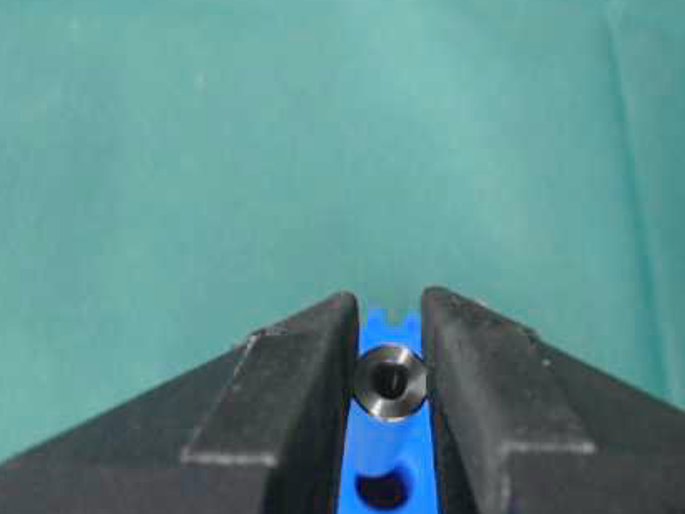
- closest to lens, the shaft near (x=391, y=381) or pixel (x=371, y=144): The shaft near (x=391, y=381).
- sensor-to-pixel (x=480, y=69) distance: 31.9 cm.
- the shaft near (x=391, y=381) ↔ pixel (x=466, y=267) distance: 14.1 cm.
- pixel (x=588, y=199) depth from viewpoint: 30.6 cm.
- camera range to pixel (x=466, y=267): 29.6 cm.
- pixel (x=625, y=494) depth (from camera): 8.2 cm.
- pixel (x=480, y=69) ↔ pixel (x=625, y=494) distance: 24.9 cm.
